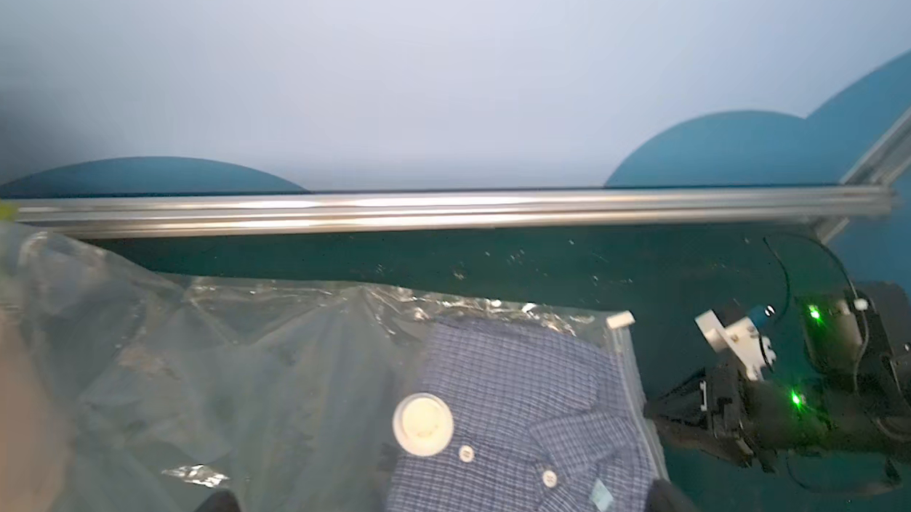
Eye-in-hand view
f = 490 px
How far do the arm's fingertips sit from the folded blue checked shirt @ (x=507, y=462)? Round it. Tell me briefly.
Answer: 40 cm from the fingertips.
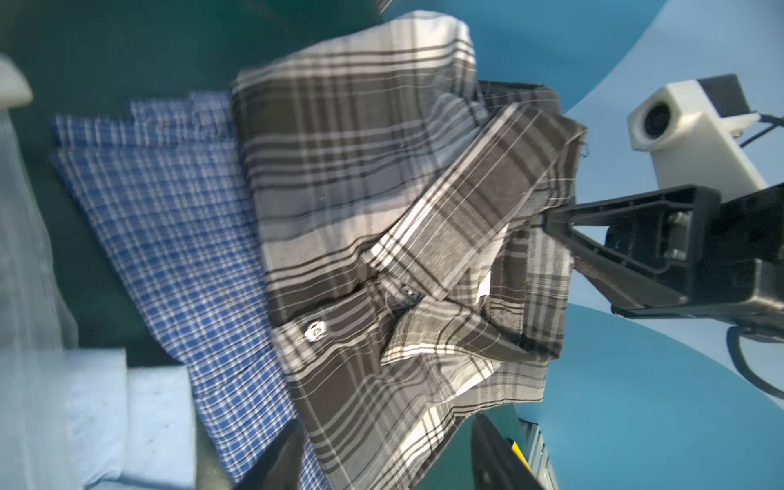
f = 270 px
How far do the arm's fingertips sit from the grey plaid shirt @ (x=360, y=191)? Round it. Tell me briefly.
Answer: 10 cm from the fingertips.
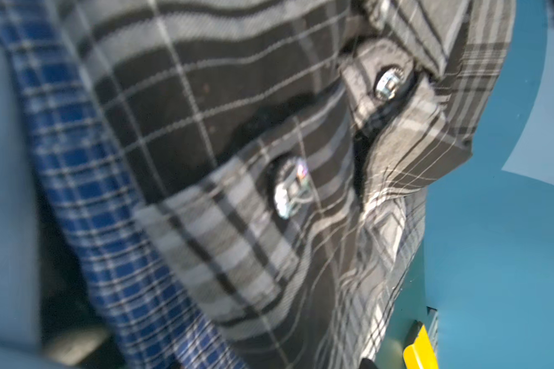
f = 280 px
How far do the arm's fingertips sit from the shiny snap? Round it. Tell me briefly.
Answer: 10 cm from the fingertips.
